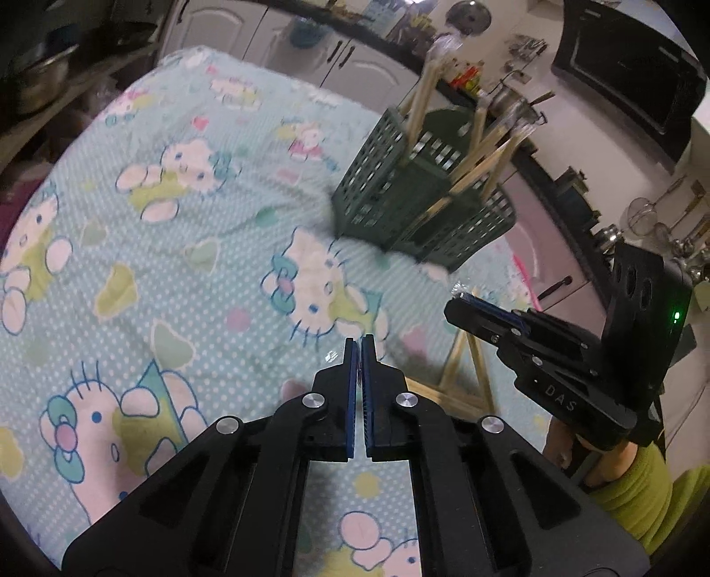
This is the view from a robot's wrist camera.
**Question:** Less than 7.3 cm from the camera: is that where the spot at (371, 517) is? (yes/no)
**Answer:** No.

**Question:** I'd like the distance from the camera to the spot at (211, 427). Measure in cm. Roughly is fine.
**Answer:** About 6 cm.

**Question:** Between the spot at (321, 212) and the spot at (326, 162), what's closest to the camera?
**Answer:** The spot at (321, 212).

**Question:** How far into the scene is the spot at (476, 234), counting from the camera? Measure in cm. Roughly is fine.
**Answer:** About 29 cm.

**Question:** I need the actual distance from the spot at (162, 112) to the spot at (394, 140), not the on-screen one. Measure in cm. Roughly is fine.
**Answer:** About 28 cm.

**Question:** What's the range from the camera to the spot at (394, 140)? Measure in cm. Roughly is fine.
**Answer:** About 20 cm.

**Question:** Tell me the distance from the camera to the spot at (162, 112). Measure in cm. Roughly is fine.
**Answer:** About 22 cm.

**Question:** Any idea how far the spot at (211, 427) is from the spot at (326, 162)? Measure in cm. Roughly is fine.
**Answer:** About 33 cm.

